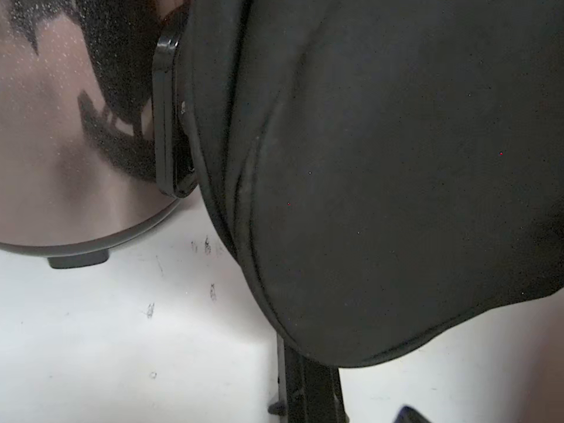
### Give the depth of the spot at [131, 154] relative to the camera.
0.195 m or so.

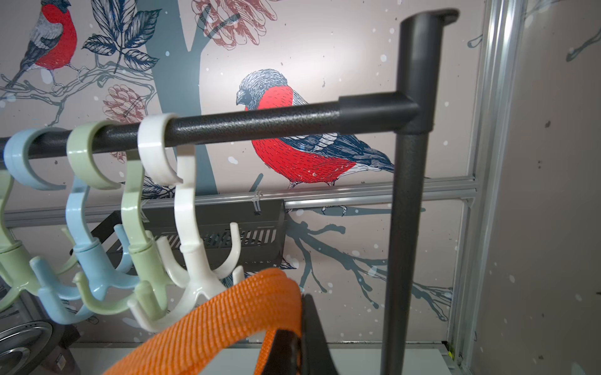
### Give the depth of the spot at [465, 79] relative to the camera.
0.400 m or so.

